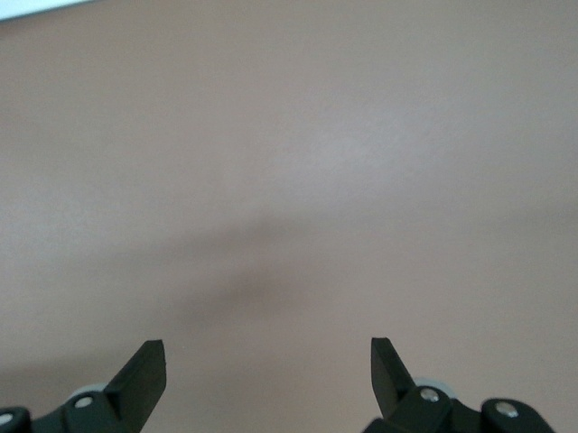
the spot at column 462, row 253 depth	19.2 inches
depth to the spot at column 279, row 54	18.6 inches
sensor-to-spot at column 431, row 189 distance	19.0 inches
